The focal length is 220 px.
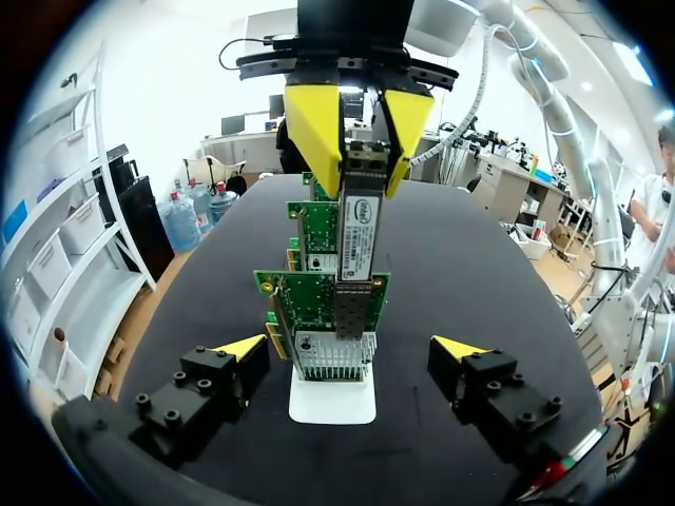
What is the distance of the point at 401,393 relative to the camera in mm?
186

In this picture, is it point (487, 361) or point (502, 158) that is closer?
point (487, 361)

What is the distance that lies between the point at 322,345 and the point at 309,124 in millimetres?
121

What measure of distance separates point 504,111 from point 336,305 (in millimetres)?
3583

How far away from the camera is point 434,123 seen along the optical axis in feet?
7.936

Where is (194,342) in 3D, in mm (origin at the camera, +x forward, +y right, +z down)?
(206, -184, 101)

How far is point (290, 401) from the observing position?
17.1 centimetres

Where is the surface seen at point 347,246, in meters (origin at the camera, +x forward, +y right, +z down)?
(0.086, 0.000, -0.004)

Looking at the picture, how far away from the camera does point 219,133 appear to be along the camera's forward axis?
2189 millimetres

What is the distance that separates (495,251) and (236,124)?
9.150 feet

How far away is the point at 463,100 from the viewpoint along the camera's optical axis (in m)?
2.135

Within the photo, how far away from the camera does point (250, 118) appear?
7.940ft

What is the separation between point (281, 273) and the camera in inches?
3.95

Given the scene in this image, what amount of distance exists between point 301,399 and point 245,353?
0.430ft

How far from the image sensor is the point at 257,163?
2.845 meters

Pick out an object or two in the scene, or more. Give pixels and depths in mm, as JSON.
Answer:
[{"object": "silver optical module", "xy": [359, 226], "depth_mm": 82}]

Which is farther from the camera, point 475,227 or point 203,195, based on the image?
point 203,195

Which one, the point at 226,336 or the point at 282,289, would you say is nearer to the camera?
the point at 282,289
